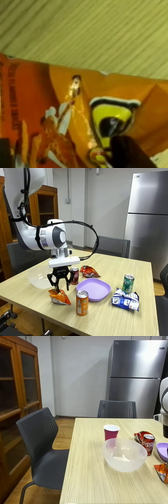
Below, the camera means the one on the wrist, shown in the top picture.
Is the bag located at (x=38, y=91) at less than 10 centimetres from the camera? No
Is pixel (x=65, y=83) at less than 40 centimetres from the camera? Yes
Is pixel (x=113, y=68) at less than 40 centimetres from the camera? Yes
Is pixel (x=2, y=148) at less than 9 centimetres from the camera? No
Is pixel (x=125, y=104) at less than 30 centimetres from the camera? Yes
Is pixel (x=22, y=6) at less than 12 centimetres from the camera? No
